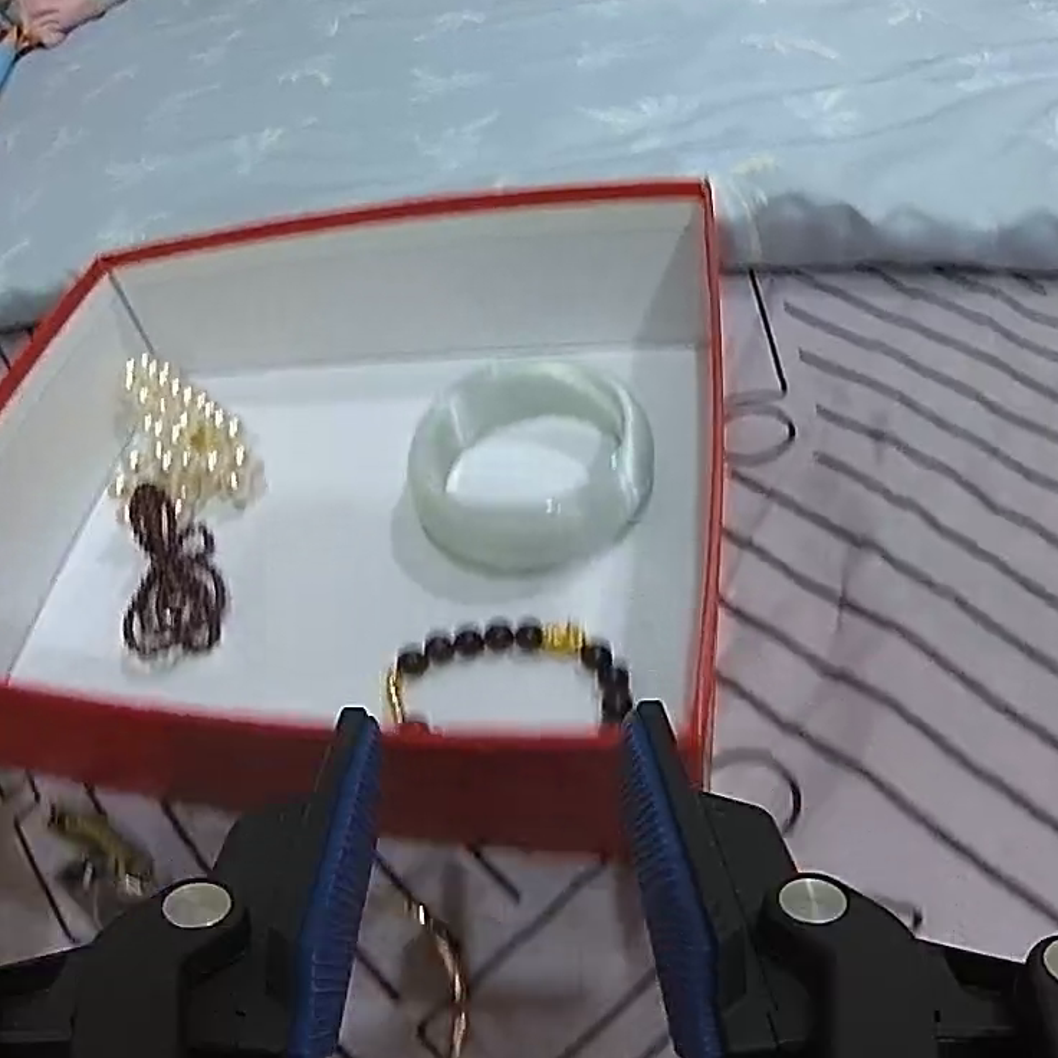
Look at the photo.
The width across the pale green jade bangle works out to 6.9 cm.
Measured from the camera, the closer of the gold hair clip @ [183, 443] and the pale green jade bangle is the pale green jade bangle.
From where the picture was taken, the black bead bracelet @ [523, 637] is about 23.4 cm away.
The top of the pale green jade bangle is 1.8 cm above the bed.
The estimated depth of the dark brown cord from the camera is 26.5 cm.
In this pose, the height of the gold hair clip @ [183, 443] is 2.6 cm.
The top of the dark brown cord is 2.3 cm above the bed.
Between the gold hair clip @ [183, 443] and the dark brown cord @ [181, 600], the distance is 5.3 cm.
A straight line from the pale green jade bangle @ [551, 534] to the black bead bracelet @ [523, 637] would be 2.9 cm long.
